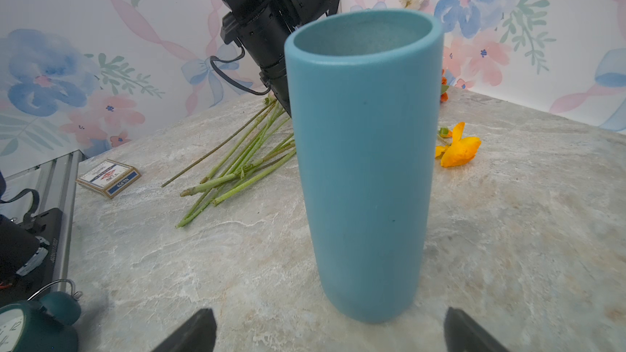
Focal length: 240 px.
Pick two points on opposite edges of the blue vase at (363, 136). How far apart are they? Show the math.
Real span ≈ 21.9 cm
Edge pixels: (363, 10), (363, 321)
Apparent span = 321 - 10 = 311 px
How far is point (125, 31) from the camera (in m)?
0.498
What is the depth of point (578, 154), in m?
0.339
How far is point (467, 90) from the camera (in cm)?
51.8
